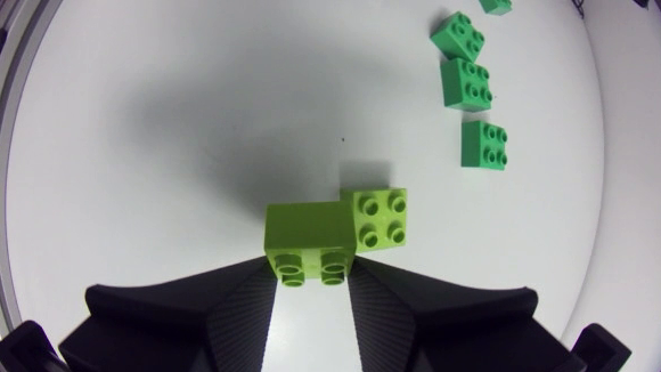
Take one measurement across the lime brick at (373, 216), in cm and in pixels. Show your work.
Real size: about 3.0 cm
Opposite edges: (373, 190), (374, 249)
Size in the image = sqrt((374 - 373)^2 + (249 - 190)^2) = 59 px
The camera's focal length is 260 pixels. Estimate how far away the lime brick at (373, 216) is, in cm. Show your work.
Depth = focal length * real size / size in the image = 260 * 3.0 / 59 = 13.2 cm
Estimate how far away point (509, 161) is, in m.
0.180
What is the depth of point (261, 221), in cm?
13.3
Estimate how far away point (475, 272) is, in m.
0.179
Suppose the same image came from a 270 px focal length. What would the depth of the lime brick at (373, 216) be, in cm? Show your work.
Depth = focal length * real size / size in the image = 270 * 3.0 / 59 = 13.7 cm
